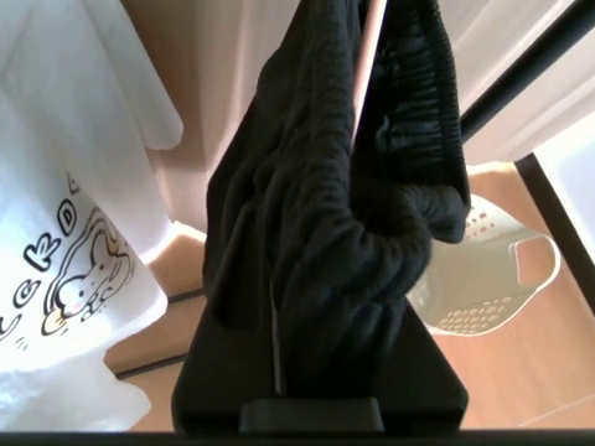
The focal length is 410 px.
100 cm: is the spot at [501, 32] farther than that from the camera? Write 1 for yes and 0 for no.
0
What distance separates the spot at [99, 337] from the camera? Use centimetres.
60.9 cm.
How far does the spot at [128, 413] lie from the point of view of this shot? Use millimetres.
660 mm.
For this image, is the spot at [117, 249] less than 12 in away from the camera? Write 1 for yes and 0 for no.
0
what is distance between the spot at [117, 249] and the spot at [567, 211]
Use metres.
1.479 m.
